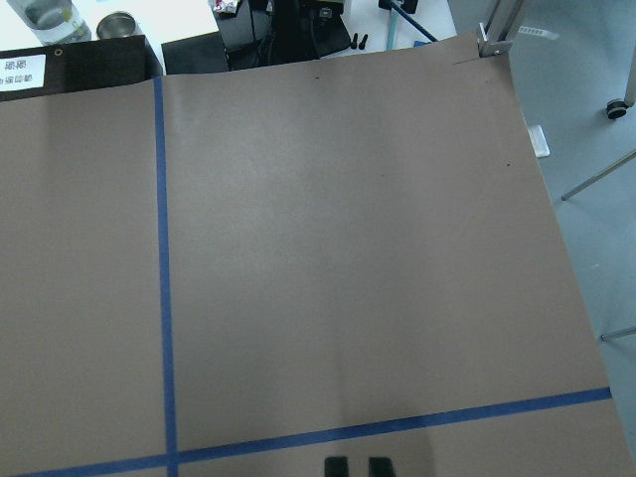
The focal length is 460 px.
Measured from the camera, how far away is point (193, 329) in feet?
1.446

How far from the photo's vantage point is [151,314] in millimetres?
446

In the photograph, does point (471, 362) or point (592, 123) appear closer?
point (471, 362)

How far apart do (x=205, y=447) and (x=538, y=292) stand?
1.124ft

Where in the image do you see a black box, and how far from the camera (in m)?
(100, 65), 0.579 m

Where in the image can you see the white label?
(22, 73)

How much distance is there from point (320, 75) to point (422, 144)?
0.143 m

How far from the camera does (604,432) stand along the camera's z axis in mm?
406

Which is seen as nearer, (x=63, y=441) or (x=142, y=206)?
(x=63, y=441)

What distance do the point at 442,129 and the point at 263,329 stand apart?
28.5 cm

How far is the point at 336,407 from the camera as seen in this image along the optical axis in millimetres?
417

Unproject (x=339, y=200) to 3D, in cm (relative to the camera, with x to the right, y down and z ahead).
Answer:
(2.1, -3.8, 47.8)

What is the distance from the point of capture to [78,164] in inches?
19.55

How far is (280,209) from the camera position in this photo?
0.476 metres

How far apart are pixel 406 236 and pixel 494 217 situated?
92mm

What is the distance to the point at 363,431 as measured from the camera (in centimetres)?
41.0

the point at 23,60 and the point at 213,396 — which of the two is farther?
the point at 23,60

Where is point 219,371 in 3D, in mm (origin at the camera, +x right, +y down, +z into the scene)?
(-93, 125, 428)

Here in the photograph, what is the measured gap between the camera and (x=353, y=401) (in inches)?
16.45
